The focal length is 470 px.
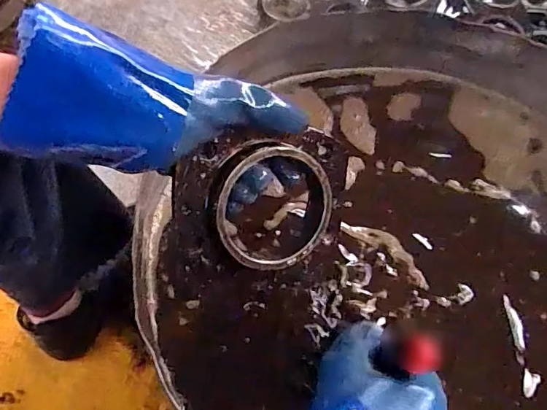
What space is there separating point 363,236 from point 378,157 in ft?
0.33

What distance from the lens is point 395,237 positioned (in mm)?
489

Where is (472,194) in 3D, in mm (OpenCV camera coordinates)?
(218, -12, 517)

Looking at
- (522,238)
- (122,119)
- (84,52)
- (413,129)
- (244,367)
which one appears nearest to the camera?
(84,52)

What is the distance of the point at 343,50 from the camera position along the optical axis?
56.7 cm

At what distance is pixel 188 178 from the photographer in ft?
1.13

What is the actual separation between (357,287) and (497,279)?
144 millimetres

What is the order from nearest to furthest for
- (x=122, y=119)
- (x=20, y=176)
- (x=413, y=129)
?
(x=122, y=119), (x=20, y=176), (x=413, y=129)

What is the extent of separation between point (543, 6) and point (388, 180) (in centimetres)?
76.3

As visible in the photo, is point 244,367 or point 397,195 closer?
point 244,367

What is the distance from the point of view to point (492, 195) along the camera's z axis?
1.703 feet

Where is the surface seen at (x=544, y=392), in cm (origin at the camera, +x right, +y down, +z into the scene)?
(24.4, 16.8, 42.4)

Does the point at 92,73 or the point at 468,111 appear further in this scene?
the point at 468,111

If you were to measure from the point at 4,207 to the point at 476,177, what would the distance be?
0.46m

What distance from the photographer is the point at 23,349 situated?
0.69 m

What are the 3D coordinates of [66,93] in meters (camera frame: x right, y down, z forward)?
(-0.124, -0.067, 0.282)

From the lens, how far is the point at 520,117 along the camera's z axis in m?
0.57

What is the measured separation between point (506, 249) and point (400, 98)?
21.3 cm

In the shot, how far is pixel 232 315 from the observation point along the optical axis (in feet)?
1.44

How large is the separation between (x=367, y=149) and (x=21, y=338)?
57.0 centimetres

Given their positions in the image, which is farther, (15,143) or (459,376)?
(459,376)

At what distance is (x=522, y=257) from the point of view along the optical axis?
488 mm

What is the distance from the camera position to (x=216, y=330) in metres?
0.43
